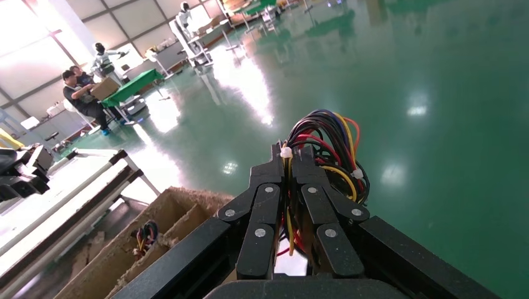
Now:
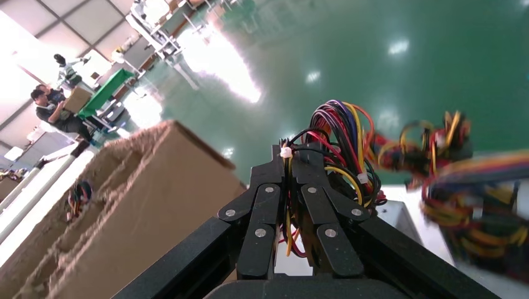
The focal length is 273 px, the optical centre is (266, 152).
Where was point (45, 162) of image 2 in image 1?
[76, 154]
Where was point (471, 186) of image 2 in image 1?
out of view
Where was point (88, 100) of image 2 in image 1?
[115, 91]
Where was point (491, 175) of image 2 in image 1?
out of view
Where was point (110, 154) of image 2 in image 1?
[171, 196]
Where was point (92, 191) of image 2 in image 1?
[158, 233]
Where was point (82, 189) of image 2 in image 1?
[151, 229]
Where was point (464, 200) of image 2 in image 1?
out of view
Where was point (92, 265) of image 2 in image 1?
out of view
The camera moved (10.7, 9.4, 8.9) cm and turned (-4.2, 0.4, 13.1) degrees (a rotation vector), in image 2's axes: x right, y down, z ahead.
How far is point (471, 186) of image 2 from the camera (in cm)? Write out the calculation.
Same point in image 1: out of view, so can't triangulate
Depth by eye ≈ 17.0 cm
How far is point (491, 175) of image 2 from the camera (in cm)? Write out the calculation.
Same point in image 1: out of view, so can't triangulate
Depth by eye ≈ 15.9 cm
